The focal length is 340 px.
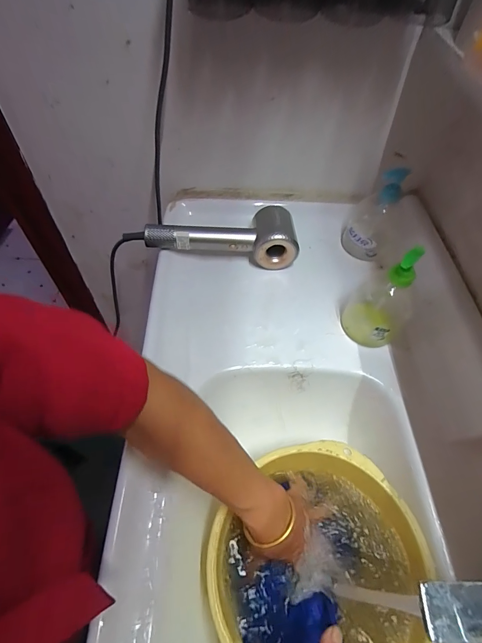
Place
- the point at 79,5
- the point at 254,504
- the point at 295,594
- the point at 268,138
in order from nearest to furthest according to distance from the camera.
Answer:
the point at 254,504, the point at 295,594, the point at 79,5, the point at 268,138

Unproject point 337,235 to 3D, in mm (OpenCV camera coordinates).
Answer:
(182, -164, 649)

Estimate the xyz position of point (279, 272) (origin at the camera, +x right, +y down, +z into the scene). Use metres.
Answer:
(0.067, -0.087, 0.601)

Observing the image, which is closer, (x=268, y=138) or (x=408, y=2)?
(x=408, y=2)

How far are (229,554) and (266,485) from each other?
120 mm

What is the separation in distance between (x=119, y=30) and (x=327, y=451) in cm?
63.6

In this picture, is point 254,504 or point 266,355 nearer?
point 254,504

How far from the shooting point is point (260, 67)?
0.468 meters

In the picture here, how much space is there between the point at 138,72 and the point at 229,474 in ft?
2.357

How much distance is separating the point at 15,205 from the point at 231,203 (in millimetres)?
487

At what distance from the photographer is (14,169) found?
0.670m

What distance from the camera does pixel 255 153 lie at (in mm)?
648

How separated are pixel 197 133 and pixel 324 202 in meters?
0.267

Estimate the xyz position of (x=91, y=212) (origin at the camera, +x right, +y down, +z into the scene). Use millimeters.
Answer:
(-307, -223, 703)

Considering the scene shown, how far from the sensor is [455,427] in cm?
44.2

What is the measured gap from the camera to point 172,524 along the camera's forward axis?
390 millimetres

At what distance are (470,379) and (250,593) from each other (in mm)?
379

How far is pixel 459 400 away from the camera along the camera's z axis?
0.451 metres

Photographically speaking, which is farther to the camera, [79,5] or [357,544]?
[79,5]

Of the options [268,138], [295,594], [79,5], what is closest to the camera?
[295,594]

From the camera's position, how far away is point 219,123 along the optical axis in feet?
1.945

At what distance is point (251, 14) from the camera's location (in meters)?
0.374

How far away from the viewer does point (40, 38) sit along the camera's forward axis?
23.33 inches
